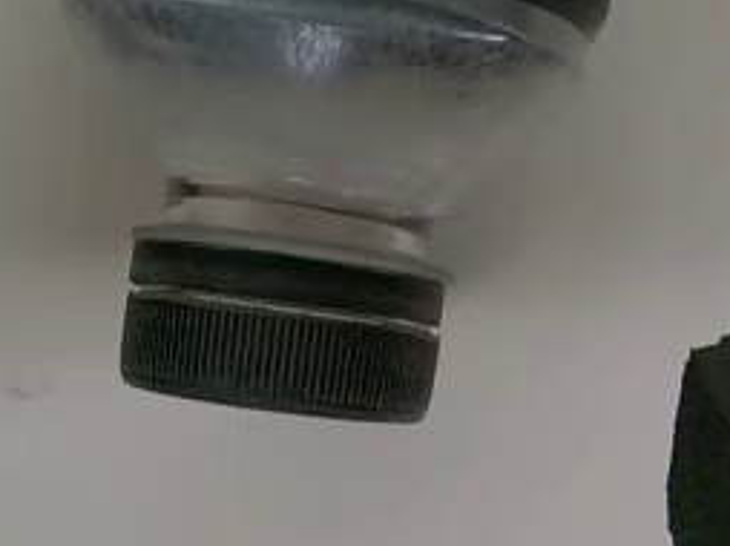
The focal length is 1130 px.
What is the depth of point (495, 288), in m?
0.178
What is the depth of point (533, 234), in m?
0.178
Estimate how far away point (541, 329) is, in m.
0.177
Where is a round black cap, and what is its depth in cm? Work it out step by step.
Pixel: (237, 326)
Endpoints: (126, 313), (434, 351)
Size in pixels = sqrt((434 - 126)**2 + (351 - 313)**2) = 310 px
Actual size ~ 3.8 cm
Distance from the camera = focal length * actual size / size in pixels = 1130 * 3.8 / 310 = 13.9 cm
